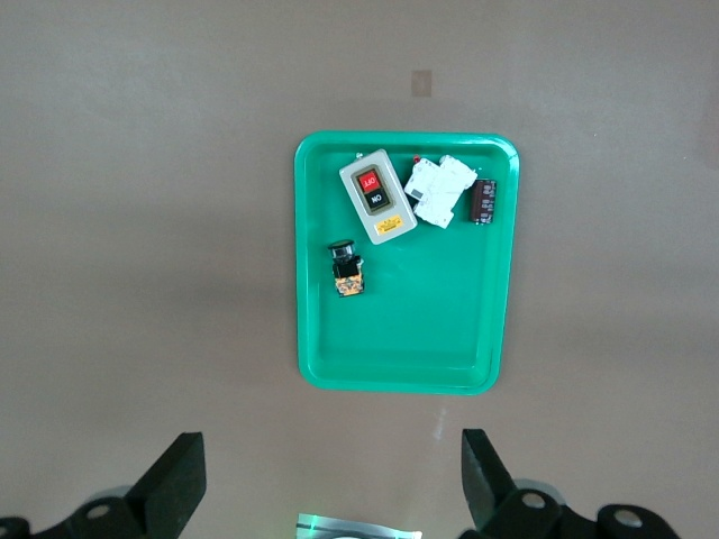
Question: What is the remaining forward travel for the fingers to reach the green tray near (422,331)? Tell me briefly.
Answer: Still 41.8 cm.

Question: How much lateral travel brings the tool tip in line with the green tray near (422,331)? Tell me briefly.
Answer: 9.0 cm right, roughly.

